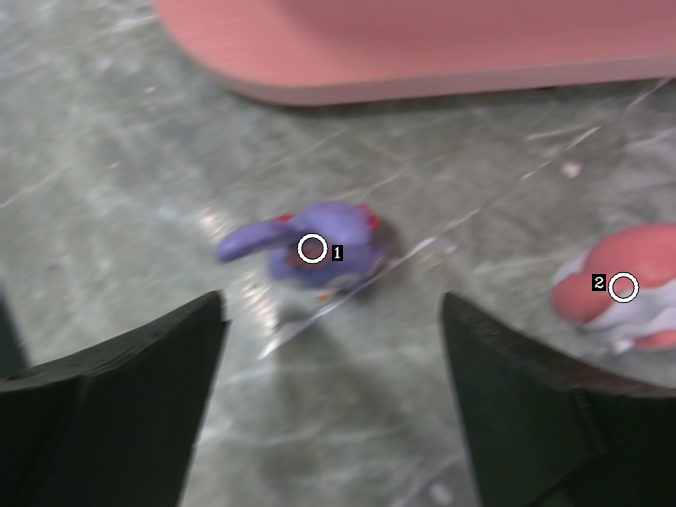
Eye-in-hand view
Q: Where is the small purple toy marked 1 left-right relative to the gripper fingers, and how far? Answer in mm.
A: left by 5mm
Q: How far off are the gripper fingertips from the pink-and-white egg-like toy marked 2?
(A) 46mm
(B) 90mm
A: B
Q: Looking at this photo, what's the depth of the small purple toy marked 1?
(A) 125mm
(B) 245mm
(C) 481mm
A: A
